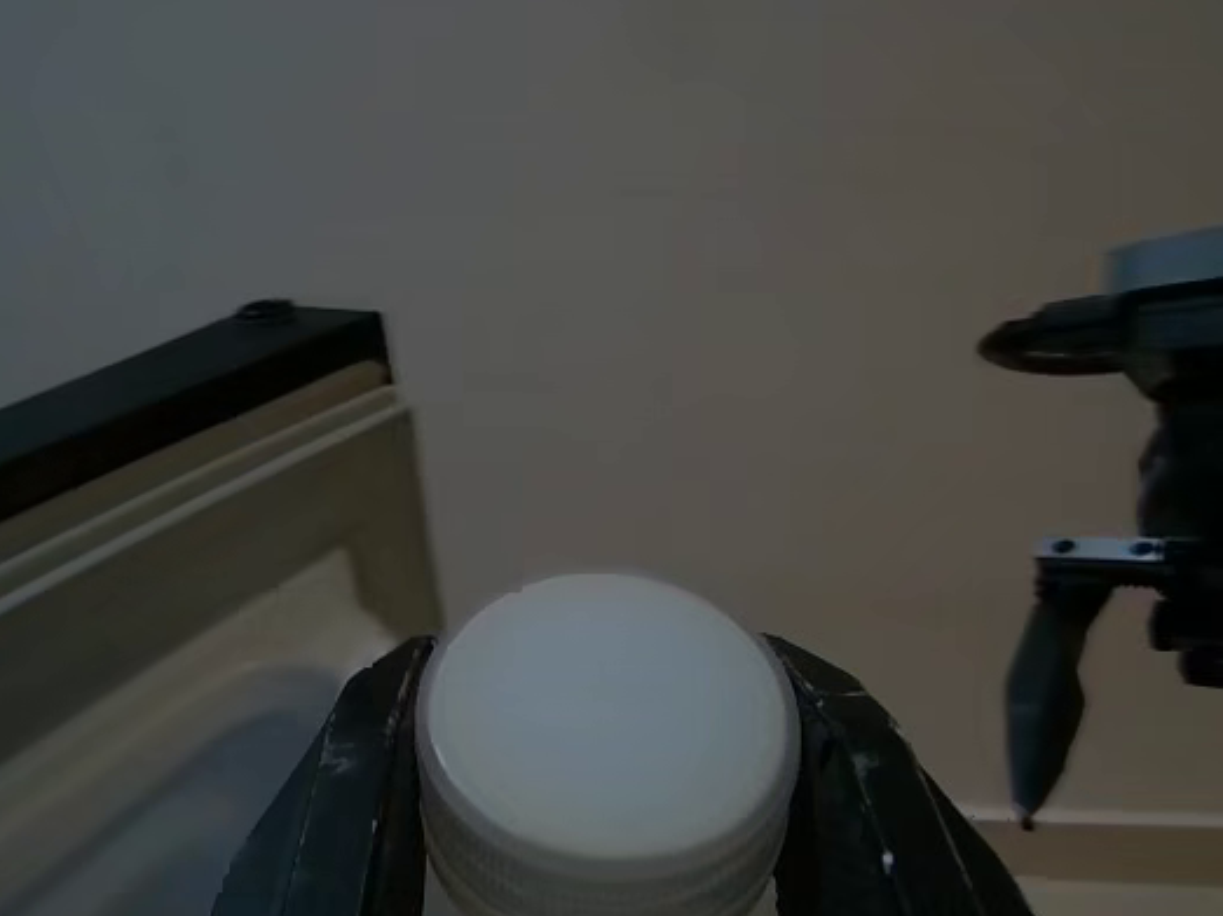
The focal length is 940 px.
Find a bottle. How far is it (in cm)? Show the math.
Location: (607, 729)
Endpoints: (427, 844), (779, 848)
Size in the image = sqrt((779 - 427)^2 + (848 - 844)^2) = 352 px
Real size ≈ 3.1 cm
Depth = focal length * real size / size in the image = 940 * 3.1 / 352 = 8.3 cm
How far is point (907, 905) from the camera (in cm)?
6.8
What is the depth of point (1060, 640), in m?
0.242
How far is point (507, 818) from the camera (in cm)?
7.7
